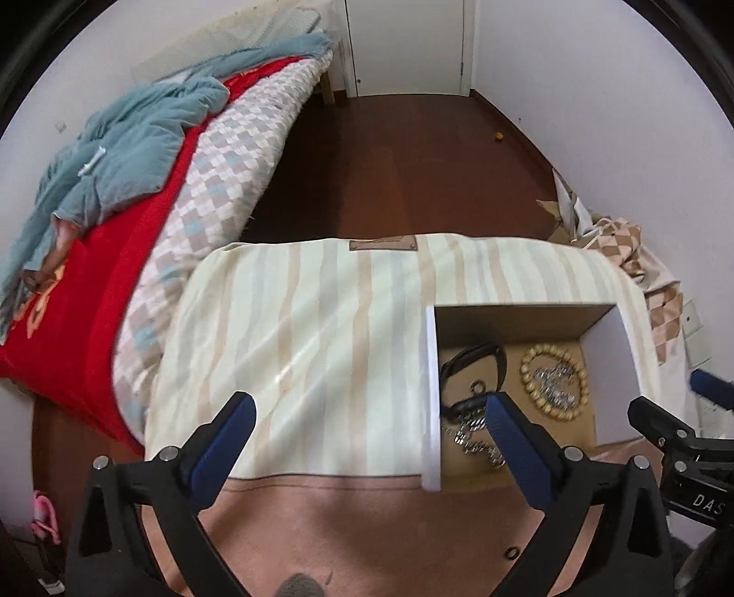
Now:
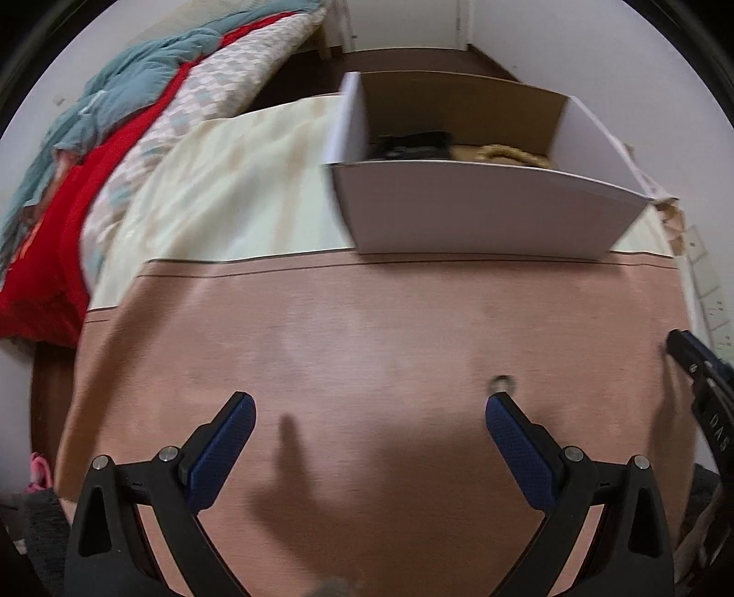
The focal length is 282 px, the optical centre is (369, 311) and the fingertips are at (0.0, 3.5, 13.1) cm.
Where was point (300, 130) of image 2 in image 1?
[354, 321]
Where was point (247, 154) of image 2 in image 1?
[298, 339]
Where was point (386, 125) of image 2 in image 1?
[447, 339]
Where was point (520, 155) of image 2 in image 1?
[557, 353]
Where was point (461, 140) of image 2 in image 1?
[510, 339]
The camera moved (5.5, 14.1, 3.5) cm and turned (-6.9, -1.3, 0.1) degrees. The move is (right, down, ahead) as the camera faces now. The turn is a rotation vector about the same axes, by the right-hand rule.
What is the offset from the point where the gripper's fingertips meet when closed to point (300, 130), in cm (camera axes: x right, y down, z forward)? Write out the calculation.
Match in image 1: (354, 321)
Lens distortion: too large to triangulate
Depth: about 20.8 cm
Right of the camera: about -6.2 cm
Down from the camera: about -16.2 cm
Offset = (right, down, depth) - fingertips = (-6.2, -16.2, 20.8) - (0.0, 3.5, 13.1) = (-6.2, -19.7, 7.7) cm
Between the fingers? no
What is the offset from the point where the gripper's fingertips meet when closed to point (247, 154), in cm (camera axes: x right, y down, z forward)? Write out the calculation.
Match in image 1: (298, 339)
Lens distortion: too large to triangulate
Depth: about 21.4 cm
Right of the camera: about -11.3 cm
Down from the camera: about -14.6 cm
Offset = (right, down, depth) - fingertips = (-11.3, -14.6, 21.4) - (0.0, 3.5, 13.1) = (-11.3, -18.1, 8.3) cm
Between the fingers? no
